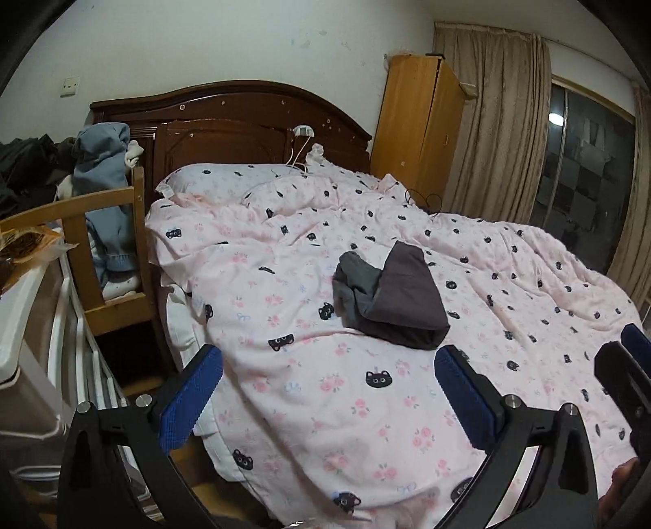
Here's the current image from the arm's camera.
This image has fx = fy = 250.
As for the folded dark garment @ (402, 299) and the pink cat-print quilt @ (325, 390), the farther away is the folded dark garment.
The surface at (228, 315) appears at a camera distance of 0.31 m.
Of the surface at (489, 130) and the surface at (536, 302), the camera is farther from the surface at (489, 130).
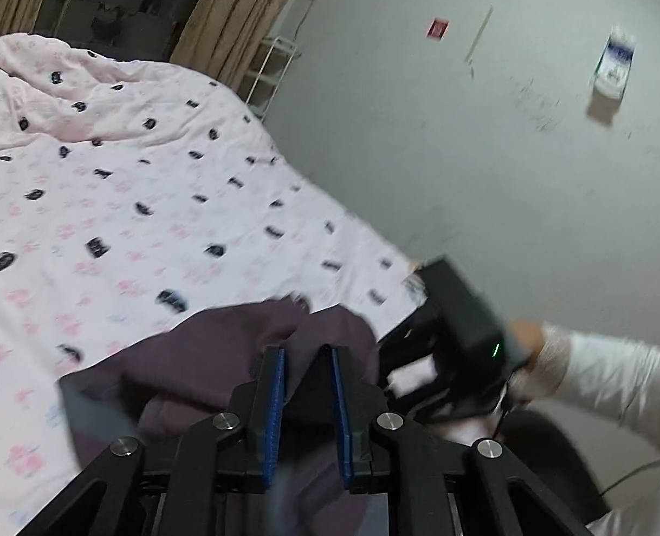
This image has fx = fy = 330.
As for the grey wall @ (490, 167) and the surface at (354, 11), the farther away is the surface at (354, 11).
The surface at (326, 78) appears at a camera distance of 1.75 m.
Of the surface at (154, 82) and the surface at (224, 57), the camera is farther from the surface at (224, 57).
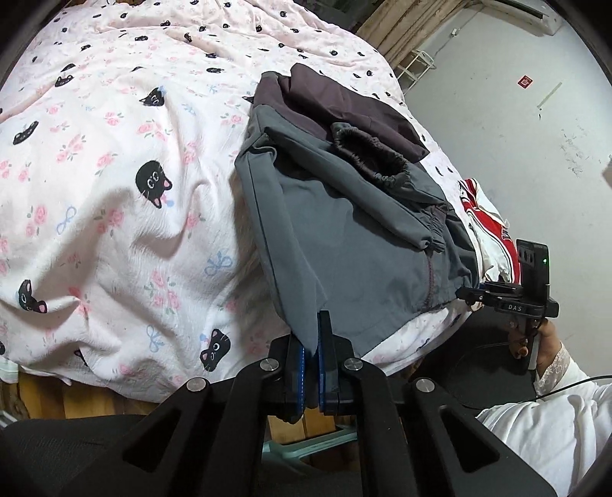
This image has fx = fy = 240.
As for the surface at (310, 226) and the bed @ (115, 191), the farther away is the surface at (310, 226).
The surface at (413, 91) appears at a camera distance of 1.63 m.
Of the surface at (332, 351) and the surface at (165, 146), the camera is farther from the surface at (165, 146).
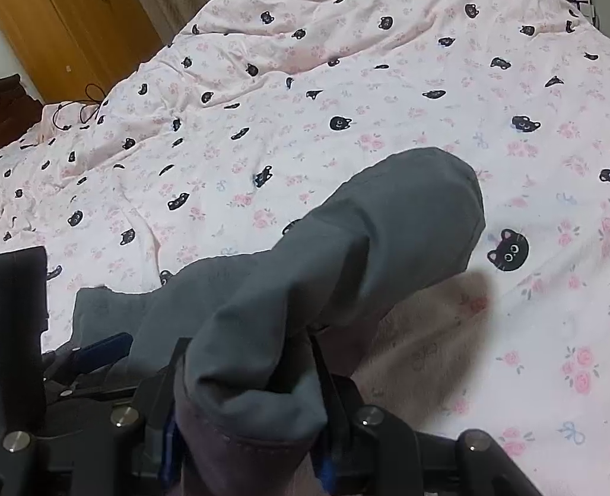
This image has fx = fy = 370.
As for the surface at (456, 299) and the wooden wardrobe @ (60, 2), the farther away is the wooden wardrobe @ (60, 2).
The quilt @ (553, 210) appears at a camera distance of 0.24 m.
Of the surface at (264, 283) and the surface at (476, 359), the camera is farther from the surface at (476, 359).
